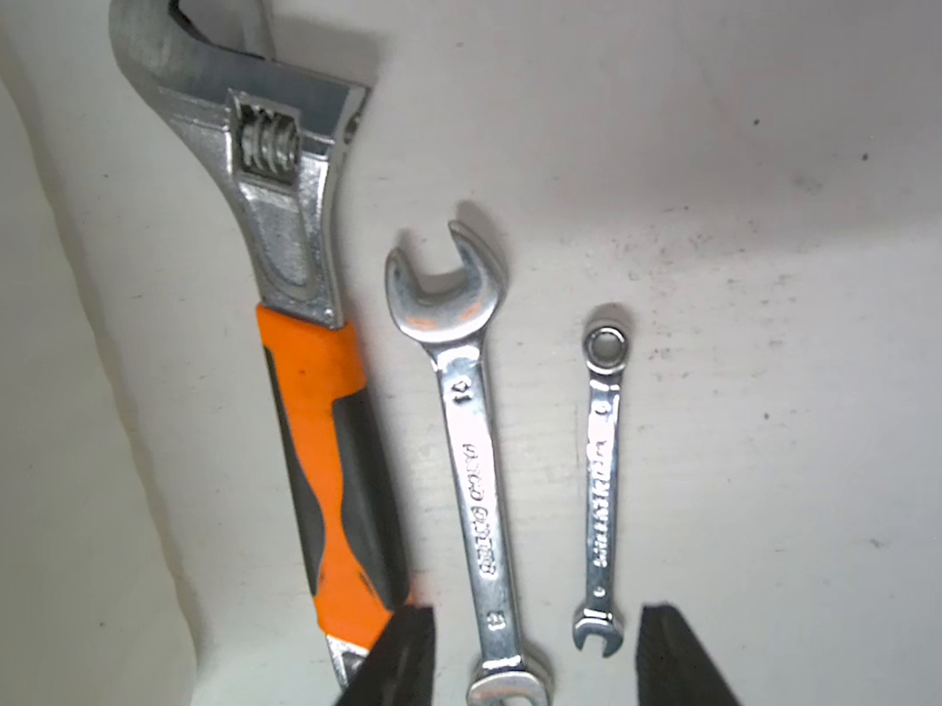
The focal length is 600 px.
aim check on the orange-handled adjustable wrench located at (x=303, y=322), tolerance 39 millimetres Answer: No.
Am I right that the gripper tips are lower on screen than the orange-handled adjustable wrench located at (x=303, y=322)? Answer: Yes.
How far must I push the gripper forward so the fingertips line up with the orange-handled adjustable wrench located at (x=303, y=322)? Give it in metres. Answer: Something like 0.067 metres.
